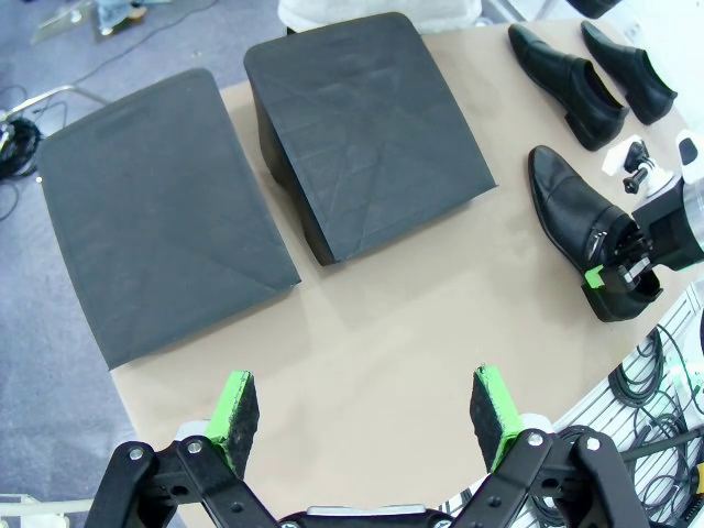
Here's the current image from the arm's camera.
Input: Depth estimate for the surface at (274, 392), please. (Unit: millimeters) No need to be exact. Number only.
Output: 405
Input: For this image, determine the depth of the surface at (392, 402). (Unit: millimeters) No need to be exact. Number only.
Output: 419
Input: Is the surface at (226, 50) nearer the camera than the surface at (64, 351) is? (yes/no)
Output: no
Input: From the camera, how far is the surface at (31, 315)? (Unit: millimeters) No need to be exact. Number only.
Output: 1164
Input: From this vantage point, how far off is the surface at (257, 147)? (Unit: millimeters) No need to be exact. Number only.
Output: 476
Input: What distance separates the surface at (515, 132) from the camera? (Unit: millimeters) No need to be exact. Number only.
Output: 543
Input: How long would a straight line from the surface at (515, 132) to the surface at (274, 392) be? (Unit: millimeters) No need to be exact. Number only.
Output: 490
